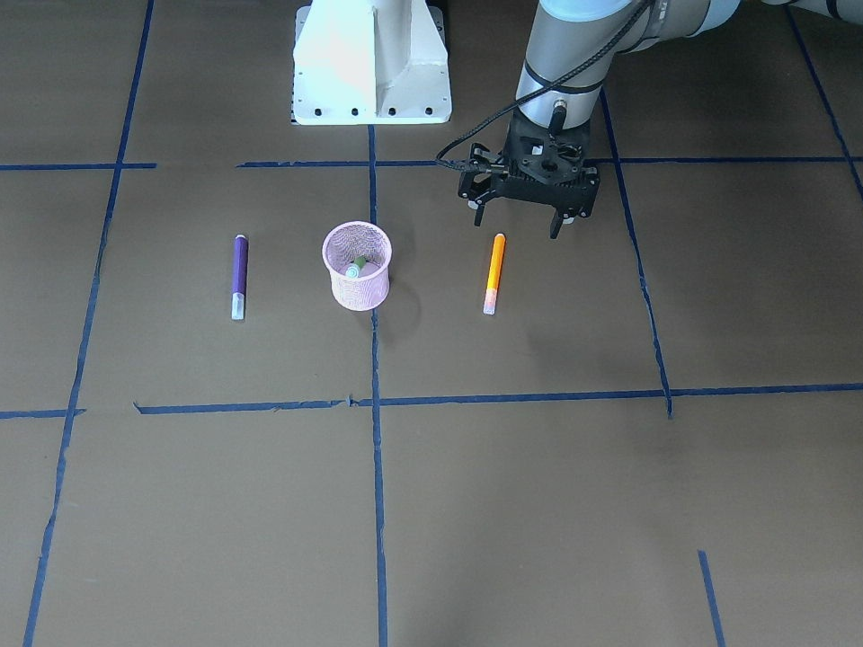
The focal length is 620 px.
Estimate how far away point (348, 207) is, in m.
0.961
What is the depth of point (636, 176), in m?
1.014
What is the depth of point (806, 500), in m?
0.809
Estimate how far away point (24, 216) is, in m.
0.927
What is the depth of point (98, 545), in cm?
74.9
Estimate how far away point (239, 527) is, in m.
0.759
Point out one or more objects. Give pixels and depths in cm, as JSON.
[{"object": "purple highlighter pen", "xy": [240, 273], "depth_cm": 89.4}, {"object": "orange highlighter pen", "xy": [498, 251], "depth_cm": 93.1}, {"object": "pink mesh pen holder", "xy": [358, 253], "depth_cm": 90.1}]
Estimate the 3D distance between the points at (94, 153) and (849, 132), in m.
1.258
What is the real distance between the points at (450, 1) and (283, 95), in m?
0.372
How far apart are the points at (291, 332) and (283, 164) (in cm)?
29.3
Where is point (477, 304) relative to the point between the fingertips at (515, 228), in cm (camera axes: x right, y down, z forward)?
-3.1, 8.5, 15.1
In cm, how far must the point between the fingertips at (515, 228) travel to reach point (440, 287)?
19.2
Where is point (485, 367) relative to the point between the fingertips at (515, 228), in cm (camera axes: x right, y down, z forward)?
-2.3, 17.5, 11.6
